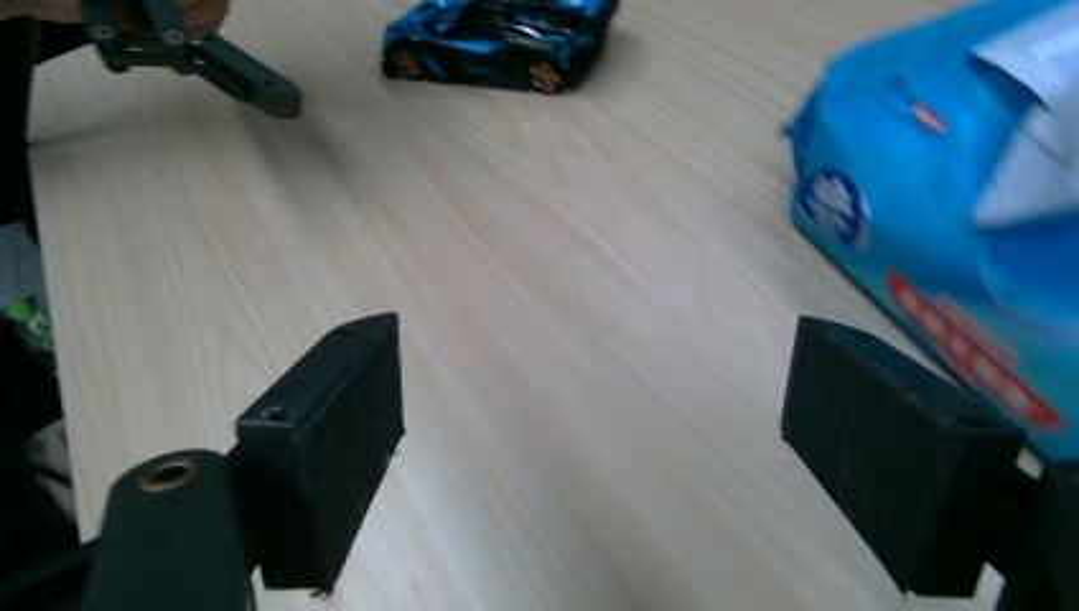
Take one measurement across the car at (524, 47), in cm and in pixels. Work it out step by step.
Actual size ≈ 13.1 cm
Edge pixels: (382, 47), (601, 47)
Apparent size = 601 − 382 = 219 px
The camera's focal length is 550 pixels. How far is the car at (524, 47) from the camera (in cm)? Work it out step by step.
Depth = focal length × actual size / apparent size = 550 × 13.1 / 219 = 32.9 cm
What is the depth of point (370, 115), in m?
0.329
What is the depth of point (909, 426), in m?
0.069
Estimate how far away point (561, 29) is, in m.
0.308
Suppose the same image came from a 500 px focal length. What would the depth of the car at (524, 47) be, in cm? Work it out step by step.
Depth = focal length × actual size / apparent size = 500 × 13.1 / 219 = 29.9 cm
